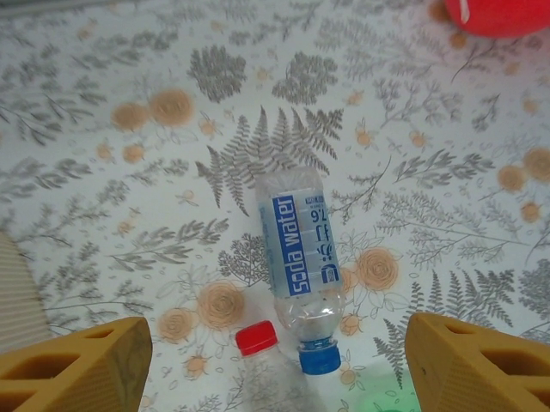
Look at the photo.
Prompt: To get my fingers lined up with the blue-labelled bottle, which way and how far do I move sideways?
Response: right: 19 mm

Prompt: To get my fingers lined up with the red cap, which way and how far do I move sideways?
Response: left: 15 mm

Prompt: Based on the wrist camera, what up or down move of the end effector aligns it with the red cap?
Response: down: 131 mm

